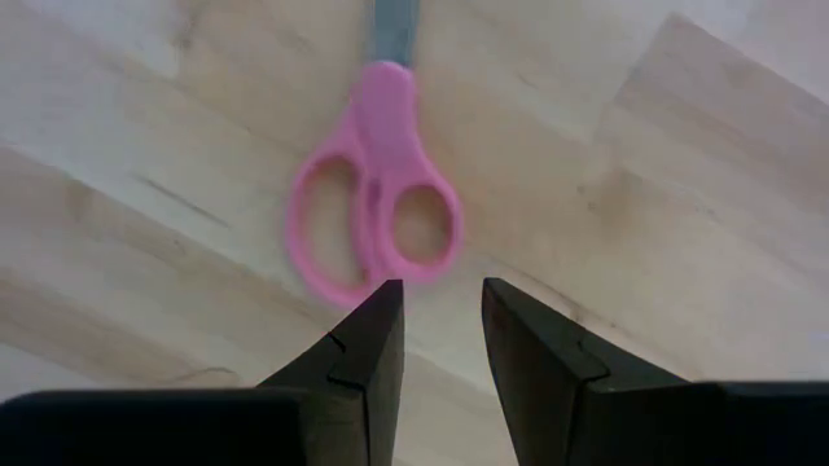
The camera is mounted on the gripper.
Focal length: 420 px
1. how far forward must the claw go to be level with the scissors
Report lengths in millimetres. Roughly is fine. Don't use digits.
thirty-four millimetres
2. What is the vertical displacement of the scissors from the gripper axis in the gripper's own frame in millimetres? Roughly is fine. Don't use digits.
up thirty-six millimetres
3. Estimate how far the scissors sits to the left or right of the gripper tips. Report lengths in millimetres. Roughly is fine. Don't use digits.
left twenty-two millimetres
